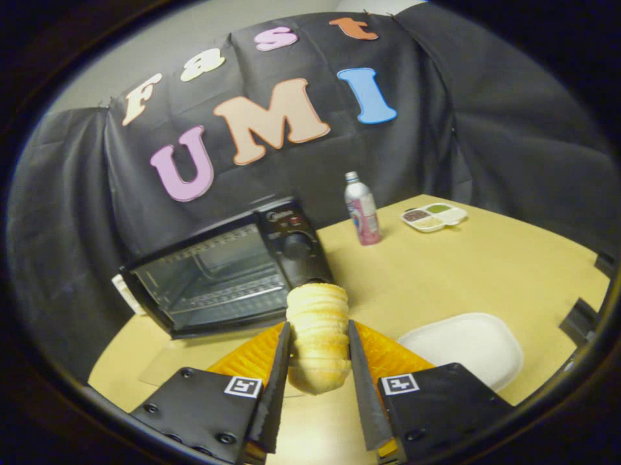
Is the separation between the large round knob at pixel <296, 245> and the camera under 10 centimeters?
No.
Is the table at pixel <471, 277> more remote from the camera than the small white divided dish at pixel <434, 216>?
No.
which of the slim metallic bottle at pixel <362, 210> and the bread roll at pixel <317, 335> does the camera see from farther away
The slim metallic bottle.
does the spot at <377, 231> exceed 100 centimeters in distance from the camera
No.
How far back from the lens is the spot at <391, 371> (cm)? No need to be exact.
About 7 centimeters.
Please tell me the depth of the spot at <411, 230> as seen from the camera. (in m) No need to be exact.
About 0.51 meters.
